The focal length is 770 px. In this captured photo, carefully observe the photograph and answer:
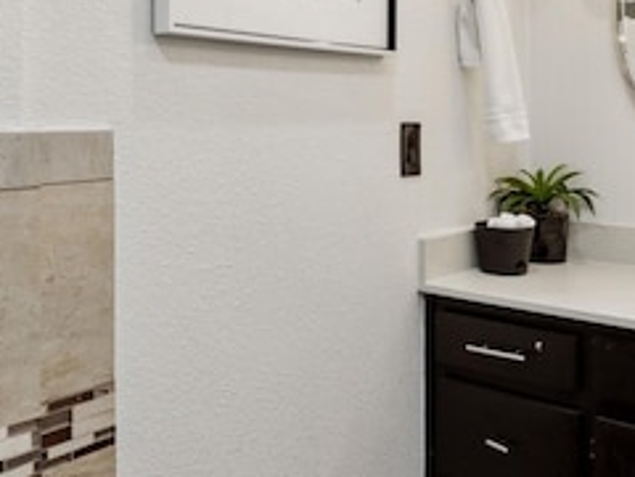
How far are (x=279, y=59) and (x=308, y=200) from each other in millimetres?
289

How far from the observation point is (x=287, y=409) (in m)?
1.57

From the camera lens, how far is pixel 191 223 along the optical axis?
1.31 meters

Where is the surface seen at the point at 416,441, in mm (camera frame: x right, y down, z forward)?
(239, 469, 1949)

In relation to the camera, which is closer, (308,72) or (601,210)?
(308,72)

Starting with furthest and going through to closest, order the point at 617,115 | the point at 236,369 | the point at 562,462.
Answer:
the point at 617,115, the point at 562,462, the point at 236,369

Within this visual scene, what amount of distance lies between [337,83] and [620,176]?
3.13ft

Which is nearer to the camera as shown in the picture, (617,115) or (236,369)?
(236,369)

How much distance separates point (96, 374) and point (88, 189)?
279mm

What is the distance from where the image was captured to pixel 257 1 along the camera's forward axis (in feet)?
4.39

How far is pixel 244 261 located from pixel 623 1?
4.31 feet

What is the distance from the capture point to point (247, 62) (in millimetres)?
1366

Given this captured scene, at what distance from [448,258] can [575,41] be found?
74 cm

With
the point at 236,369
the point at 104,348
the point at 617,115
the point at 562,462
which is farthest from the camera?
the point at 617,115

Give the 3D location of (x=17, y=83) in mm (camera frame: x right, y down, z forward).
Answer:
(-410, -214, 1030)

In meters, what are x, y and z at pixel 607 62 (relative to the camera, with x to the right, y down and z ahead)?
(0.80, -0.49, 2.06)

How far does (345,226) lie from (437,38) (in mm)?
561

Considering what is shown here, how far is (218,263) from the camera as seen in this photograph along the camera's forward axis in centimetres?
137

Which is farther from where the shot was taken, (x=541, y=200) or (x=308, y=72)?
(x=541, y=200)

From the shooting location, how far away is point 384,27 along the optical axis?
5.33 feet

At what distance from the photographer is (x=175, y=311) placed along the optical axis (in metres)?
1.31

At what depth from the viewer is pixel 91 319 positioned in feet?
3.84

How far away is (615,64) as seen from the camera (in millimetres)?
2052
